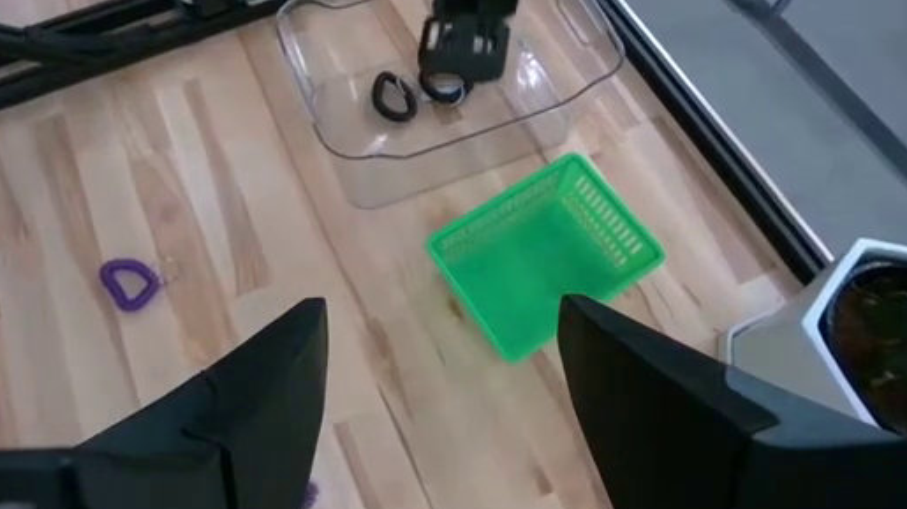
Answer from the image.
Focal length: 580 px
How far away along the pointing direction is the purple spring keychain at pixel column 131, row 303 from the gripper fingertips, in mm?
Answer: about 329mm
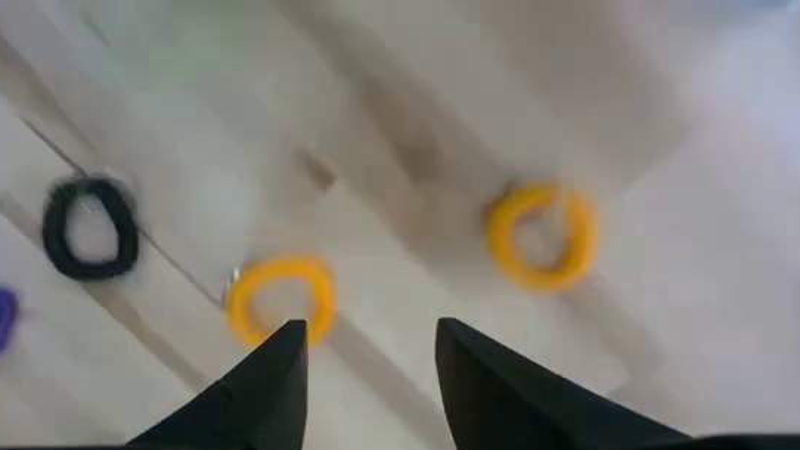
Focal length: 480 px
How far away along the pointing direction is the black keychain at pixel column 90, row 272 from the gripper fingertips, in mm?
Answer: about 123mm
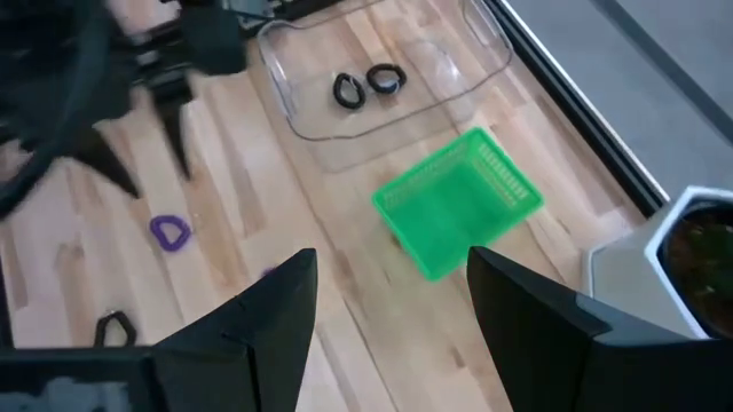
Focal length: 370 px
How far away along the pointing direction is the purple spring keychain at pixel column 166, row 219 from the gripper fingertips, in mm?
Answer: about 331mm
